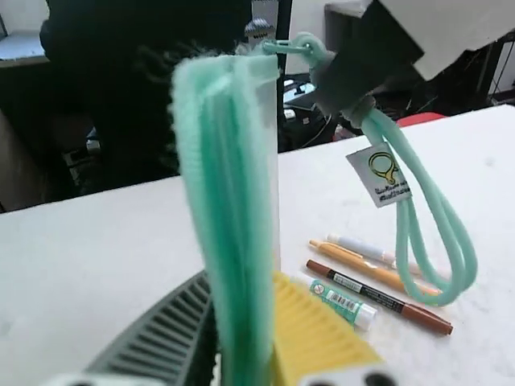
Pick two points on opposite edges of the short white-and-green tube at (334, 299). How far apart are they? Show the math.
Real span ≈ 6.4 cm
Edges: (307, 285), (371, 320)
Span in pixels = √((371 − 307)² + (320 − 285)²) = 73 px
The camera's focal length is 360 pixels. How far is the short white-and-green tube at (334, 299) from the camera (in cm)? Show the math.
Distance = focal length × real span ÷ span in pixels = 360 × 6.4 ÷ 73 = 31.6 cm
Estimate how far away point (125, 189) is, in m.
0.51
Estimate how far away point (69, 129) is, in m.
1.36
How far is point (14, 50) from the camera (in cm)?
125.8
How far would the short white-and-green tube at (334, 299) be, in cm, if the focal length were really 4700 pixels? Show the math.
Distance = focal length × real span ÷ span in pixels = 4700 × 6.4 ÷ 73 = 412.1 cm
